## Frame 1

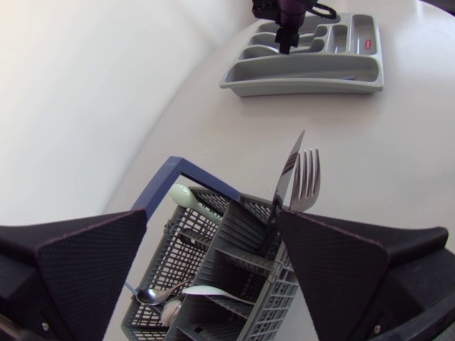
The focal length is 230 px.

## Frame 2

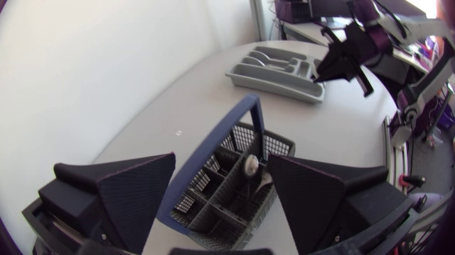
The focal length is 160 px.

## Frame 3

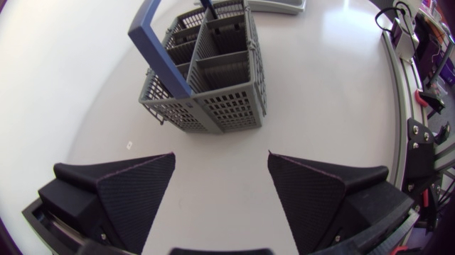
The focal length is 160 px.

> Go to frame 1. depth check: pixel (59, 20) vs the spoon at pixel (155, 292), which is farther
Pixel (59, 20)
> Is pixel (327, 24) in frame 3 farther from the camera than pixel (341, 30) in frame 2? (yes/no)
No
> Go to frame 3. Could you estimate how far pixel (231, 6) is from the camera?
260 mm
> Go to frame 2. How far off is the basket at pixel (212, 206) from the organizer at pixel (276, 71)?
486 mm
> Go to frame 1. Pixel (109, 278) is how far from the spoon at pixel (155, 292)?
199 mm
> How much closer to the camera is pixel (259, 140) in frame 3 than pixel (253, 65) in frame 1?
257 mm
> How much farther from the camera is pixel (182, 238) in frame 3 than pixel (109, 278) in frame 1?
131 mm
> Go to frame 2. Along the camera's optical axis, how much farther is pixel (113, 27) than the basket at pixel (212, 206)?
220 mm
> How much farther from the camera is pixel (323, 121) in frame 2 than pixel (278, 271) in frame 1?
227 mm
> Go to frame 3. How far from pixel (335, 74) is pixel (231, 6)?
237 mm
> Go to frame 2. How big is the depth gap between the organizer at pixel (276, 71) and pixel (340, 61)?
320 mm
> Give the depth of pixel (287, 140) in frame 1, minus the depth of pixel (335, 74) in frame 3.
150 mm
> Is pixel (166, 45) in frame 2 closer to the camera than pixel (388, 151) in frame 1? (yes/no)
No
